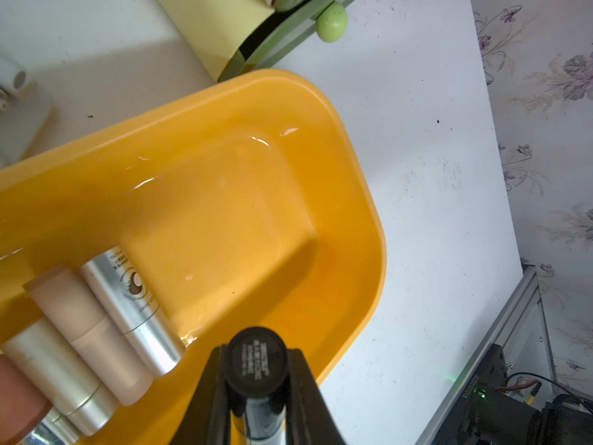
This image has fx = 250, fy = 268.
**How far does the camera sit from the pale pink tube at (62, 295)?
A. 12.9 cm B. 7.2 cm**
A

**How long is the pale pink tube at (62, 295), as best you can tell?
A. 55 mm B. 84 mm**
B

